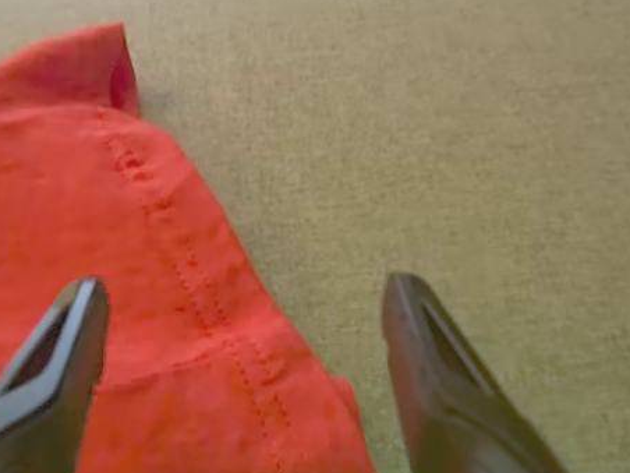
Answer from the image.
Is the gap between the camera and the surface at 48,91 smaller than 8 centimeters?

No.

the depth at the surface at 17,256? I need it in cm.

15 centimeters.

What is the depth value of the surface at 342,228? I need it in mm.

184 millimeters.

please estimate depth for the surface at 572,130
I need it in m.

0.20 meters.

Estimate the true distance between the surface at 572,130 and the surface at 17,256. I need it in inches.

6 inches.

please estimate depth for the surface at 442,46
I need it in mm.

231 millimeters.

